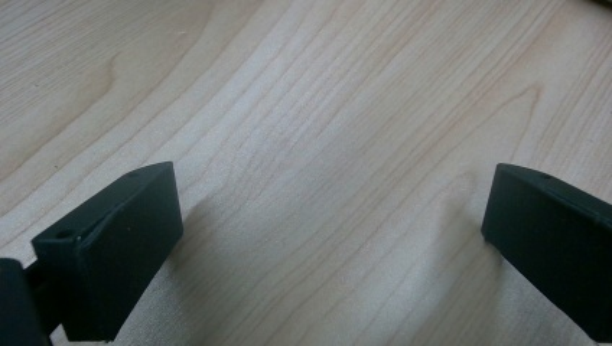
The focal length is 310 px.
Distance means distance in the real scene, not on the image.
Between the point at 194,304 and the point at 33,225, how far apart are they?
0.070 metres

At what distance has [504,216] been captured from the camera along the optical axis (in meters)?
0.087

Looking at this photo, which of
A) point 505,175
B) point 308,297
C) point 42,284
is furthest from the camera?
point 308,297

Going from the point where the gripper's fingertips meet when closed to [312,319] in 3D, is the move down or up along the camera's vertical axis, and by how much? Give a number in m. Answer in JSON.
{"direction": "down", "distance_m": 0.041}

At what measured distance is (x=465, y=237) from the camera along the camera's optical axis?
0.116m

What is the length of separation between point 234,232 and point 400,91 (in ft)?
0.313

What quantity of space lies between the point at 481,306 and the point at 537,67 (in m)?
0.118

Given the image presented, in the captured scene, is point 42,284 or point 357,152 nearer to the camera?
point 42,284

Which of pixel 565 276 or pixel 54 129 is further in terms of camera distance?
pixel 54 129

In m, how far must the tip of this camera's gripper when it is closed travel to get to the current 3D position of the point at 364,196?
0.016

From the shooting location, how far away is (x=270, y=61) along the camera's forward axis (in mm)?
151

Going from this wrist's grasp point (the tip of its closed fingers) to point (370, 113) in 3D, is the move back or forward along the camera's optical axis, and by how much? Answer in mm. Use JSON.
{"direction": "forward", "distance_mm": 25}

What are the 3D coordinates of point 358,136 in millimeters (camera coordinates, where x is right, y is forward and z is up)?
(22, 133, 16)

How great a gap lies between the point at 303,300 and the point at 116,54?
0.145 m

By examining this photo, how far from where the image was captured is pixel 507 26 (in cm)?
16.0

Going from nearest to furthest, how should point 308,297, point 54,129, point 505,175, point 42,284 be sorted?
point 42,284 < point 505,175 < point 308,297 < point 54,129

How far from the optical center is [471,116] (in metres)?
0.138

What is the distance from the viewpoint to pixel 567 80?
0.479ft

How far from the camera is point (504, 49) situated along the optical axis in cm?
15.4

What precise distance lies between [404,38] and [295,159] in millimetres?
87

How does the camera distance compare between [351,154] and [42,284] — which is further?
[351,154]

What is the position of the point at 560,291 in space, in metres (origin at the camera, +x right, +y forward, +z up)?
(0.060, 0.073, -0.028)

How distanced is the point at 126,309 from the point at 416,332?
0.284ft

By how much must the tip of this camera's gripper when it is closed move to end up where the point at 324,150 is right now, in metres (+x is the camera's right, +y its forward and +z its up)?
(-0.002, 0.017, 0.017)

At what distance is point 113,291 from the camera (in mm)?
62

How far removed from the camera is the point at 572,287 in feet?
0.230

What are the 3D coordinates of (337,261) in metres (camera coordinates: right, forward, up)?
(0.011, 0.112, -0.032)
